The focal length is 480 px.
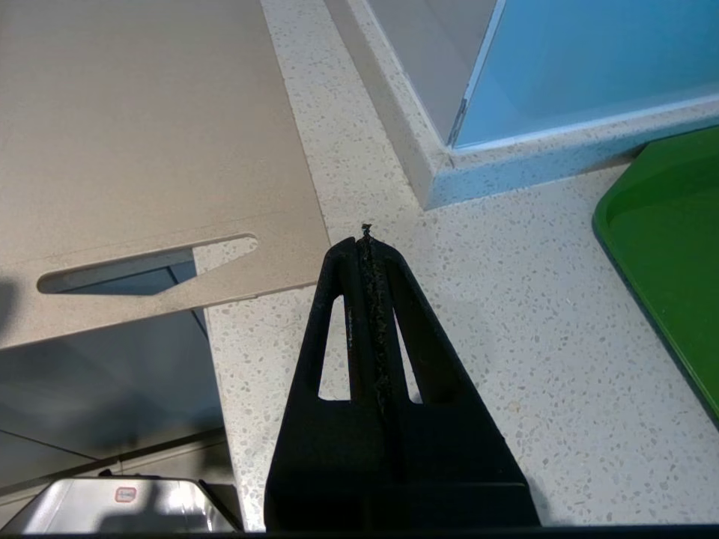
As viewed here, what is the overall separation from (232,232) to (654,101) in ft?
1.031

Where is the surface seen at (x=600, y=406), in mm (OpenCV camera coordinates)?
(140, 80, 297)

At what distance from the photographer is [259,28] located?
44.9 centimetres

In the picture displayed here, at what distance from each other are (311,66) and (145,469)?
0.920m

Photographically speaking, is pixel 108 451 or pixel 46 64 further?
pixel 108 451

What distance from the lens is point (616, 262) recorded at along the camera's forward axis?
340 mm

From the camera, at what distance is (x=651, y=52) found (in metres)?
0.310

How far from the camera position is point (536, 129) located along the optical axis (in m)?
0.343

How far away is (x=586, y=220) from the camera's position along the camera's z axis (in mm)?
362

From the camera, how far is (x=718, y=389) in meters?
0.299

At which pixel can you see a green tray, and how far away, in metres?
[711,270], 0.345 metres

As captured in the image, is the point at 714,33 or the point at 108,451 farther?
the point at 108,451

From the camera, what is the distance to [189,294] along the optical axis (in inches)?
12.46

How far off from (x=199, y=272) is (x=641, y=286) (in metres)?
0.292

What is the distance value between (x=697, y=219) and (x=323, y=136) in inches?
11.05

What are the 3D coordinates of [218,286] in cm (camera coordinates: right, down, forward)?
(-9.6, 1.1, 32.1)

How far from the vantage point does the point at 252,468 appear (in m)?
0.272
